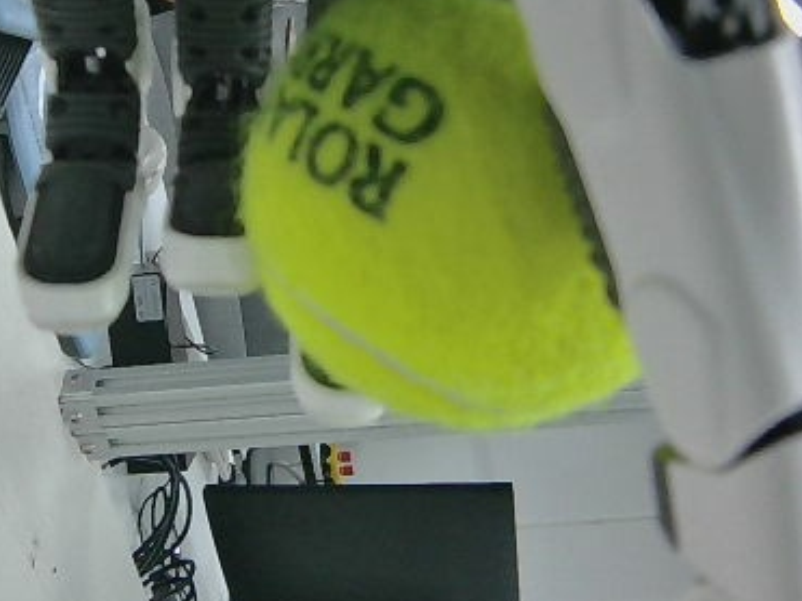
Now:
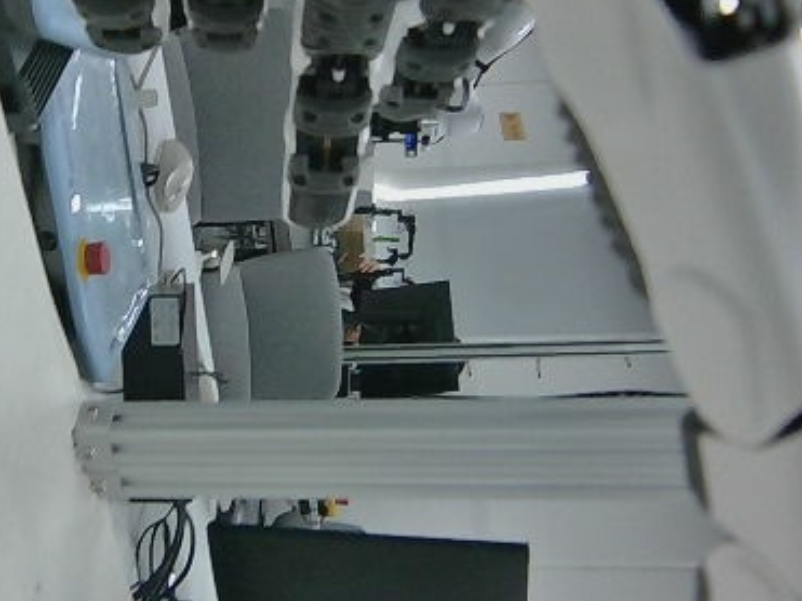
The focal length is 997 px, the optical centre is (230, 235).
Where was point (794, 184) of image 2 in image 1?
moved
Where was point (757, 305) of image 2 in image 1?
moved
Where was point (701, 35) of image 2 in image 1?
on the gripper
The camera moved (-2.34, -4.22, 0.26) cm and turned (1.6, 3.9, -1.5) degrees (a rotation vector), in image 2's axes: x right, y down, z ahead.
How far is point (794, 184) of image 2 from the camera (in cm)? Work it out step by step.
In image 1: it moved, so can't triangulate
Depth ≈ 11.9 cm
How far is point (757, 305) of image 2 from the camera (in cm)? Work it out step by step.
In image 1: it moved, so can't triangulate
Depth ≈ 13.2 cm
